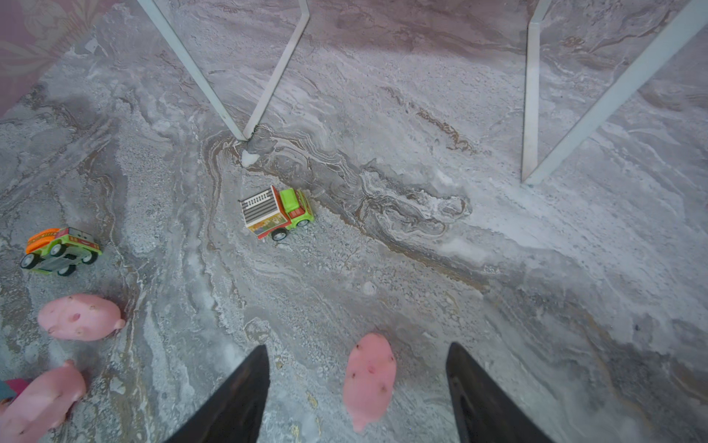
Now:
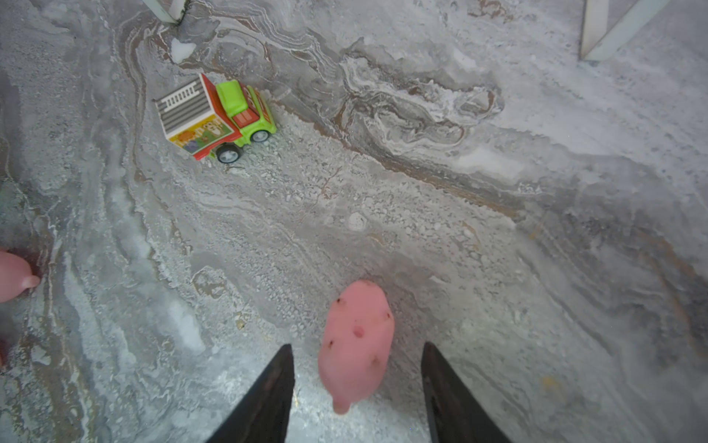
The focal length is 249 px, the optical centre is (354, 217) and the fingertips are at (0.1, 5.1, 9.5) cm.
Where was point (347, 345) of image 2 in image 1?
[364, 378]
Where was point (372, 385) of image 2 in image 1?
[382, 409]
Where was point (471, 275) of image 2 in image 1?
[452, 332]
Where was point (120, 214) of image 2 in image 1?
[193, 274]
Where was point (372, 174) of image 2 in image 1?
[381, 253]
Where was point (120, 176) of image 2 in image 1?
[196, 245]
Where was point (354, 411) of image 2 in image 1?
[365, 440]
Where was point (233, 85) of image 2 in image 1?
[290, 192]
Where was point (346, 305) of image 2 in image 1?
[363, 349]
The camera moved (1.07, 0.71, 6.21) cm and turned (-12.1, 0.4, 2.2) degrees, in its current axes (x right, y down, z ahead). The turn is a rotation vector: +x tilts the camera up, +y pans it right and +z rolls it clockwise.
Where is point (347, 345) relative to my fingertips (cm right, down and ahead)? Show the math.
Same point in image 1: (364, 378)
Lens distortion: small, but non-square pixels can throw off triangulation
Depth by eye: about 9.8 cm
Right of the camera: about -0.3 cm
Down from the camera: about 4.7 cm
From the fingertips = (right, down, depth) - fingertips = (-0.3, 4.7, 9.8) - (0.1, 5.1, 9.5) = (-0.4, -0.4, 0.3) cm
Would the fingertips close on that exact spot? yes
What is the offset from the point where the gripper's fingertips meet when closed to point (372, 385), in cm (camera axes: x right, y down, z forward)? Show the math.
Same point in image 1: (382, 409)
Lens distortion: small, but non-square pixels can throw off triangulation
Depth by eye: about 9.8 cm
Right of the camera: about 0.7 cm
Down from the camera: about 6.2 cm
From the fingertips = (right, down, depth) - fingertips = (0.7, 6.2, 9.8) - (0.1, 5.1, 9.5) = (0.6, 1.1, 0.3) cm
Would the fingertips close on that exact spot? maybe
